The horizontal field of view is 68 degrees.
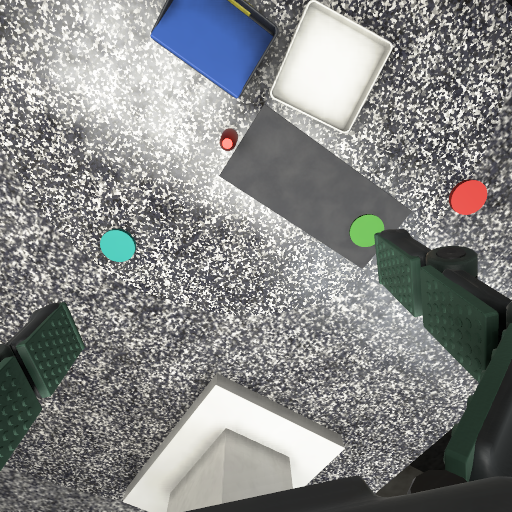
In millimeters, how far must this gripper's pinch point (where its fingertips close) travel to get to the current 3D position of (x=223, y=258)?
603

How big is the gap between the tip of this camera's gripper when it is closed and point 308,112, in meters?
0.565

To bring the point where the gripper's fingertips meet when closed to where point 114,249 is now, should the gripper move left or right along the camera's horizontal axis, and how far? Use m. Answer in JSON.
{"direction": "left", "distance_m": 0.267}

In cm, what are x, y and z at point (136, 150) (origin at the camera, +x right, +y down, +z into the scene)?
(-21.6, -19.1, 68.0)

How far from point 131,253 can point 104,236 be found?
60mm

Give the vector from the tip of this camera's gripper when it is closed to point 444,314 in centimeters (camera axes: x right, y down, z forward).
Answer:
(7.2, 0.2, -5.3)

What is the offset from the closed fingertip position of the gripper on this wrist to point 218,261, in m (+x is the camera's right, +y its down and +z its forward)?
(-0.063, -0.005, 0.603)

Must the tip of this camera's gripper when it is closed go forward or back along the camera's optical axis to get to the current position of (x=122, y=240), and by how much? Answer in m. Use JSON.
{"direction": "forward", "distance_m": 0.569}

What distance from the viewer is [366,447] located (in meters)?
1.000

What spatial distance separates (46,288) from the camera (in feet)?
2.586

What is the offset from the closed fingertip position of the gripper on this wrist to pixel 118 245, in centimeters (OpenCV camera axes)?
(-25.8, -3.7, 57.3)

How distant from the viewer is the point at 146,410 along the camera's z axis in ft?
3.054

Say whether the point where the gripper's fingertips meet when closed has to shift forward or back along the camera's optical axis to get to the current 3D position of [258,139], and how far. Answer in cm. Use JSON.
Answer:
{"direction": "forward", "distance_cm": 50.2}

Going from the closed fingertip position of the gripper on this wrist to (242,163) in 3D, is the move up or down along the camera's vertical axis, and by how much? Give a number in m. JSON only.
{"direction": "up", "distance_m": 0.185}

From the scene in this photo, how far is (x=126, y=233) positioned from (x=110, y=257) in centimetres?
6.4

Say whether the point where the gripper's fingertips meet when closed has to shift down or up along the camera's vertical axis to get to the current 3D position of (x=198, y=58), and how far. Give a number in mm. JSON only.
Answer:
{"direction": "up", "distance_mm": 320}

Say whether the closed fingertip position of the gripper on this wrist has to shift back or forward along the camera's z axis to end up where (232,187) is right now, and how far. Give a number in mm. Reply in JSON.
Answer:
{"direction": "forward", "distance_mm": 541}

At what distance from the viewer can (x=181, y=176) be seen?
0.700 m

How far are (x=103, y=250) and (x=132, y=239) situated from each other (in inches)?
2.52

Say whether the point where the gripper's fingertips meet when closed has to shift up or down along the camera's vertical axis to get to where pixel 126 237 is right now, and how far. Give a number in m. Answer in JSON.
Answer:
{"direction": "up", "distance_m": 0.052}
